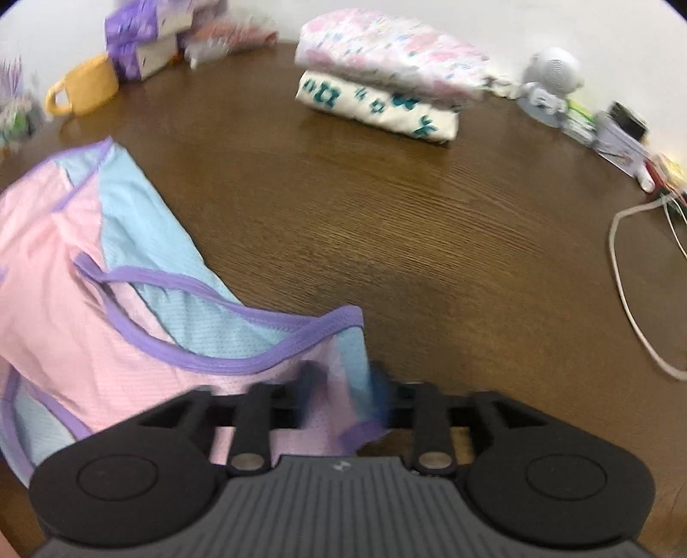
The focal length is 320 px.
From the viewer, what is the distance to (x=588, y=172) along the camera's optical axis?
325mm

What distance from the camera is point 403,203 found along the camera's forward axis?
24.8cm

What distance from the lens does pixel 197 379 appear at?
0.539 feet

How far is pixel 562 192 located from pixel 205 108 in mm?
429

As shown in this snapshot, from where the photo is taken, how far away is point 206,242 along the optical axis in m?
0.216

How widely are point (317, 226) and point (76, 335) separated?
196 mm

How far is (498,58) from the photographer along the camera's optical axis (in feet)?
1.273

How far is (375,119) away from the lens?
28.6 cm

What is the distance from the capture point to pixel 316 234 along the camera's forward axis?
22.5 cm

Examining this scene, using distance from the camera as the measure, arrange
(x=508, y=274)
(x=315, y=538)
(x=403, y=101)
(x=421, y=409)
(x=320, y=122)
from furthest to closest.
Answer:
1. (x=320, y=122)
2. (x=403, y=101)
3. (x=508, y=274)
4. (x=421, y=409)
5. (x=315, y=538)

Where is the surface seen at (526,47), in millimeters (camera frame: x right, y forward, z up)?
(302, 347, 398)

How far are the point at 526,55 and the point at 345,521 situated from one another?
61.1 cm

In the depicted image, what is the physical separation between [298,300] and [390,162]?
16.2cm

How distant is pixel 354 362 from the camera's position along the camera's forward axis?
0.152 m

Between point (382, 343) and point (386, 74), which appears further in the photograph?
point (386, 74)

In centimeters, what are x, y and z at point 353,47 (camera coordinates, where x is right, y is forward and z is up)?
(1.0, 23.6, 22.4)

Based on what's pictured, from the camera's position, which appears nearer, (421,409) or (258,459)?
(258,459)

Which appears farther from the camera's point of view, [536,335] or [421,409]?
[536,335]

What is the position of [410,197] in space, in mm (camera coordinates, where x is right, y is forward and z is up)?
(56, 253, 76)

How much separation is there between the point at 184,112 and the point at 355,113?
212 millimetres

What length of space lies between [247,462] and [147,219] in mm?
232

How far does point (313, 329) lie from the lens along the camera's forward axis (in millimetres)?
165

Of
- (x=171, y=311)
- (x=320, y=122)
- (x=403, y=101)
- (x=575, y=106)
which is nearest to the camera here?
(x=171, y=311)
